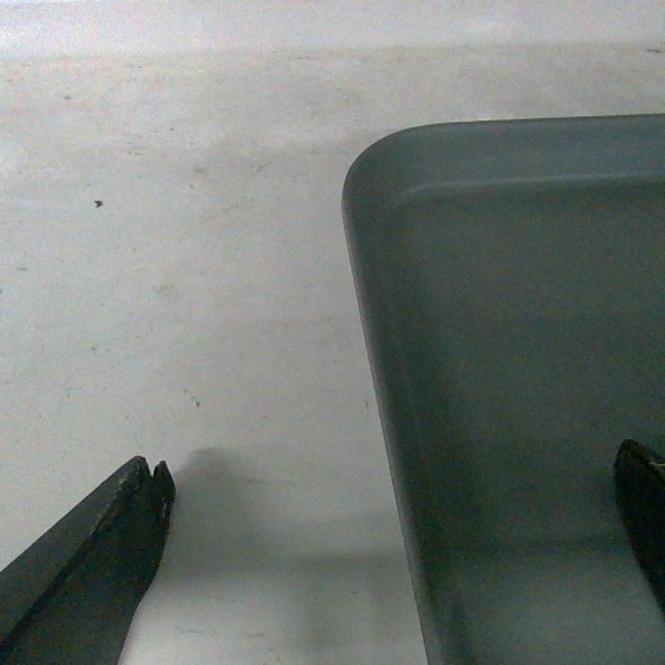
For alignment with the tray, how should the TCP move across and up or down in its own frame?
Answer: right by 0.052 m, up by 0.012 m
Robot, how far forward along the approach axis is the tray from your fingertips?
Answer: 0.059 m
